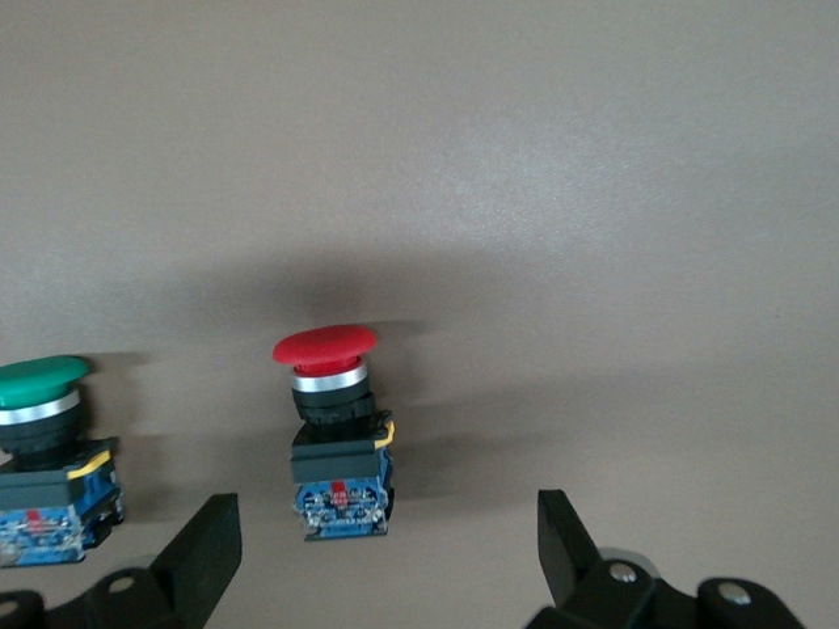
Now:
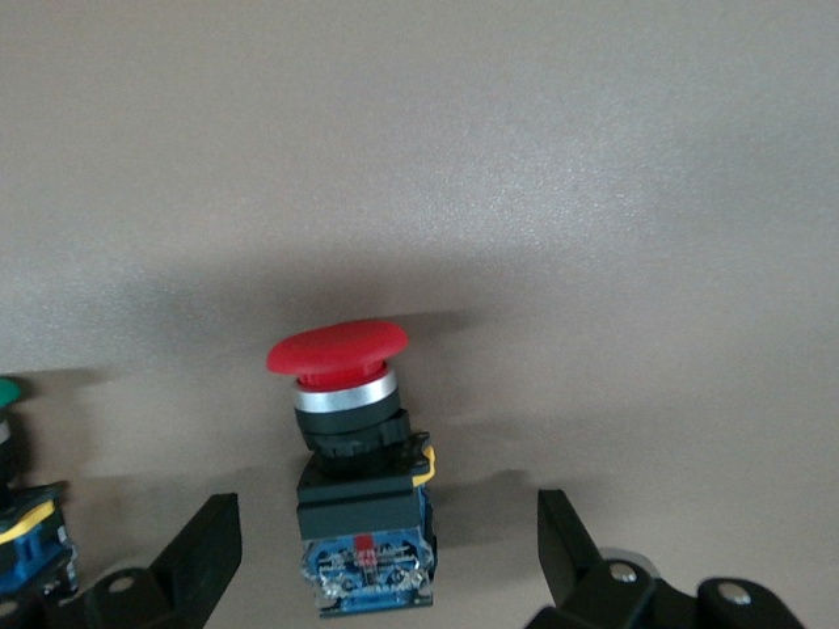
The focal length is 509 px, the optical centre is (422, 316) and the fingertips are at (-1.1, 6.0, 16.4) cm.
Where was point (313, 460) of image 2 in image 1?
[304, 426]
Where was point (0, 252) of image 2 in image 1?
[70, 260]
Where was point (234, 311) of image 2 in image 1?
[248, 311]
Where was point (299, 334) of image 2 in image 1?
[296, 334]
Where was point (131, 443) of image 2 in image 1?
[168, 410]
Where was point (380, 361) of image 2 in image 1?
[355, 356]
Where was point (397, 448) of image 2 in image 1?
[365, 420]
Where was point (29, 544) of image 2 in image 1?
[92, 481]
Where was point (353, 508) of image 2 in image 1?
[331, 461]
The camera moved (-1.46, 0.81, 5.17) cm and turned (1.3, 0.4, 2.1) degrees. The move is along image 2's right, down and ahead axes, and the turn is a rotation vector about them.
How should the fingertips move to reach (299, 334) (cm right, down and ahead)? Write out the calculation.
In image 1: (296, 334)
Lens distortion: small
Without the rotation = (296, 334) rotated by (-1.3, -0.4, -2.1) degrees = (293, 350)
Disparity in y = 350 - 334 = 16 px
Pixels from centre = 350 - 316 = 34 px
Depth = (focal length × move down - pixels from centre × move ahead) / disparity = (509 × 0.81 - 34 × 5.17) / 16 = (412.29 - 175.78) / 16 = 236.51 / 16 = 14.8 cm
Right of the camera = (x - centre x) × depth / focal length = (299 - 422) × 14.8 / 509 = -3.6 cm
Down from the camera = (y - centre y) × depth / focal length = (334 - 316) × 14.8 / 509 = 0.5 cm
From the fingertips = (right, down, depth) - fingertips = (-3.6, 0.5, 14.8) - (-1.1, 6.0, 16.4) = (-2.5, -5.5, -1.6) cm
Between the fingers? no
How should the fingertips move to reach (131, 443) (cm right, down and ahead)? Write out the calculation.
In image 1: (168, 410)
Lens distortion: small
Without the rotation = (168, 410) rotated by (-1.3, -0.4, -2.1) degrees = (166, 432)
Disparity in x = 166 - 131 = 35 px
Pixels from centre = 166 - 422 = -256 px
Depth = (focal length × move right - pixels from centre × move ahead) / disparity = (509 × (-1.46) - (-256) × 5.17) / 35 = (-743.14 - (-1323.52)) / 35 = 580.38 / 35 = 16.6 cm
Right of the camera = (x - centre x) × depth / focal length = (131 - 422) × 16.6 / 509 = -9.5 cm
Down from the camera = (y - centre y) × depth / focal length = (443 - 316) × 16.6 / 509 = 4.1 cm
From the fingertips = (right, down, depth) - fingertips = (-9.5, 4.1, 16.6) - (-1.1, 6.0, 16.4) = (-8.4, -1.9, 0.2) cm
Between the fingers? no
